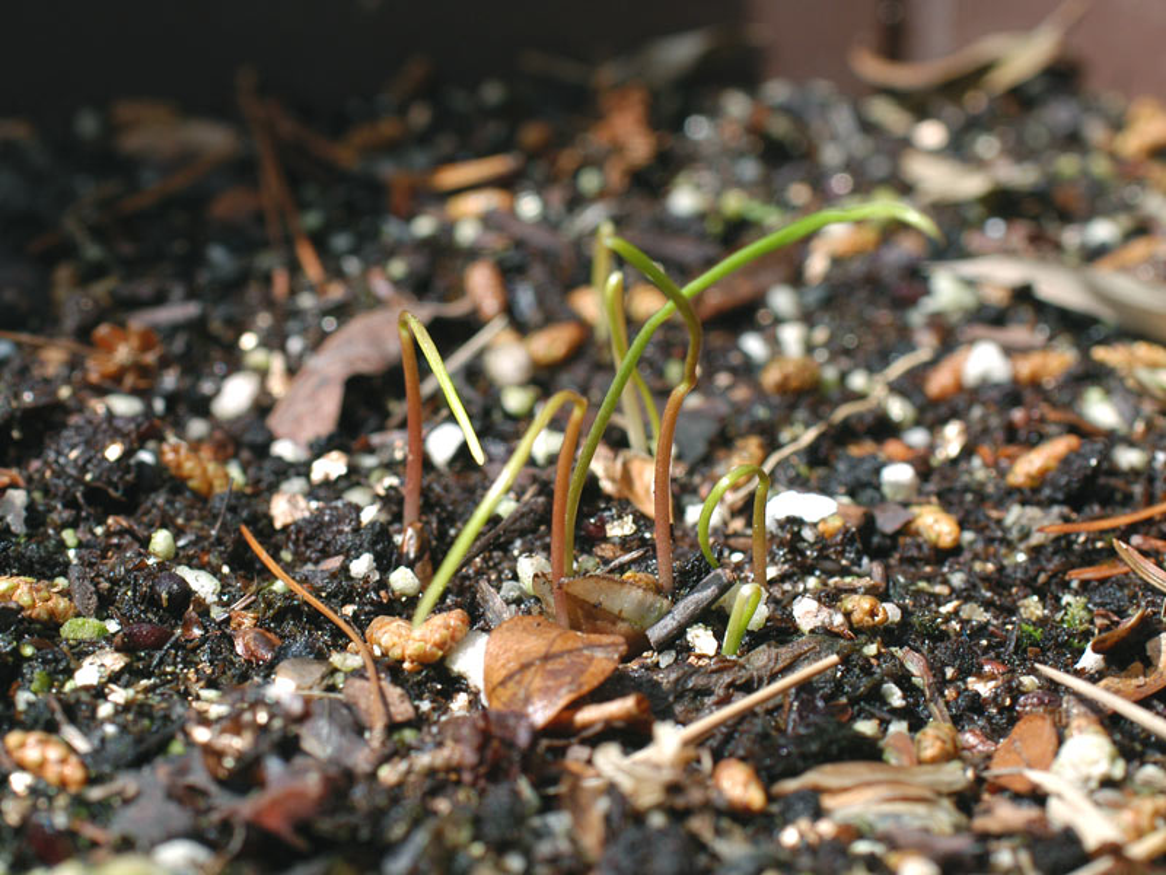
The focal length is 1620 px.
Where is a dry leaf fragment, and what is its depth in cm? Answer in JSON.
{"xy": [876, 775], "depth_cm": 16.9}
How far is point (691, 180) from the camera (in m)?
0.287
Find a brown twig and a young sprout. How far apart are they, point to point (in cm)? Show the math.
Brown twig: pixel (341, 624), depth ≈ 18.6 cm
Young sprout: pixel (703, 285), depth ≈ 16.9 cm
Offset across the image ≈ 5.5 cm
Depth offset = 18.6 - 16.9 = 1.7 cm
Distance = √(offset across the image² + depth offset²) = √(5.5² + 1.7²) = 5.8 cm
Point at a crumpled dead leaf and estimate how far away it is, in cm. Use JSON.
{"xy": [335, 369], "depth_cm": 22.4}
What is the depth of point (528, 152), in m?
0.291
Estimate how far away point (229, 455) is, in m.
0.217
